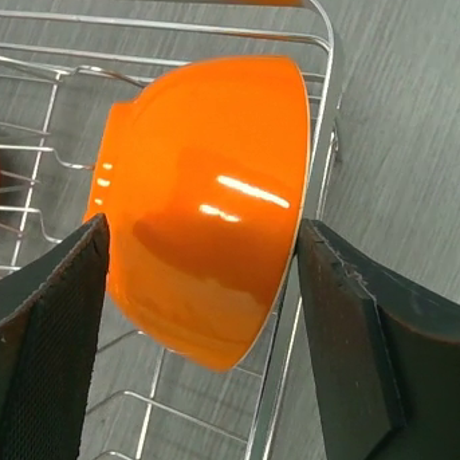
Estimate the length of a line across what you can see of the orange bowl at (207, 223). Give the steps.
True span ≈ 9.3 cm
Edge pixels: (166, 347), (224, 58)
Span in pixels = sqrt((224 - 166)^2 + (347 - 58)^2) = 295 px
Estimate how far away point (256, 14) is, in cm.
29.3
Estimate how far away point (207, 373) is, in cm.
27.4
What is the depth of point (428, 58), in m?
0.250
